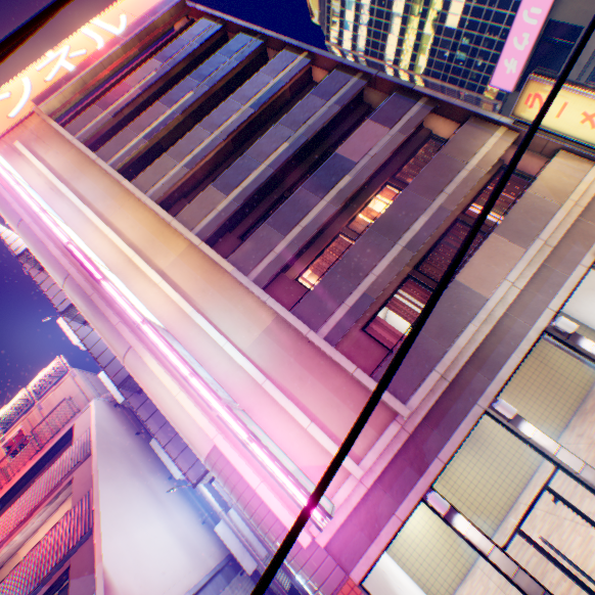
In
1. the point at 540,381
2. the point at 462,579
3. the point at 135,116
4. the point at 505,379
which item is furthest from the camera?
the point at 135,116

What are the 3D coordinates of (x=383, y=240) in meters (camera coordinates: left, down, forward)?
(-2.82, -1.86, 10.91)

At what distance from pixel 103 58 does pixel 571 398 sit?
28.6 meters

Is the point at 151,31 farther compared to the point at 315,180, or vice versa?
the point at 151,31

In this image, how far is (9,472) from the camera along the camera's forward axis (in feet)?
52.7

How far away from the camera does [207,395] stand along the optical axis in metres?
8.04

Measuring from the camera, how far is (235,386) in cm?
983

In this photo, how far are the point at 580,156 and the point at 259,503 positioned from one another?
14.5 metres

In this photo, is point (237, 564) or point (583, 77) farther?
point (583, 77)

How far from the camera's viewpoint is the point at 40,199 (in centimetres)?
1314

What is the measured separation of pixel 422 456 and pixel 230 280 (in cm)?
783

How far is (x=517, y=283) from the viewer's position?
385 inches

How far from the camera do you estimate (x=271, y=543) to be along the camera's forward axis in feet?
27.5

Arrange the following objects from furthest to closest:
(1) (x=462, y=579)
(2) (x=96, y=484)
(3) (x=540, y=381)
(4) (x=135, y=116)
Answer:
(4) (x=135, y=116), (3) (x=540, y=381), (1) (x=462, y=579), (2) (x=96, y=484)

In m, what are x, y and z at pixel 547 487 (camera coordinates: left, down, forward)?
(-6.05, 4.61, 8.08)

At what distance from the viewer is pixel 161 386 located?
33.4 feet

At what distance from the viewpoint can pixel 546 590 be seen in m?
7.34

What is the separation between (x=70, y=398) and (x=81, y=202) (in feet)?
34.8

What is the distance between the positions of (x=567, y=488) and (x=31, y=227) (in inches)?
896

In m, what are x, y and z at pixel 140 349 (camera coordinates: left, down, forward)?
(5.14, 1.69, 10.46)

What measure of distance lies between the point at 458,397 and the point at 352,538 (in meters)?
4.48

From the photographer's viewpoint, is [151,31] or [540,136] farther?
[151,31]

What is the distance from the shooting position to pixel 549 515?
37.0 feet
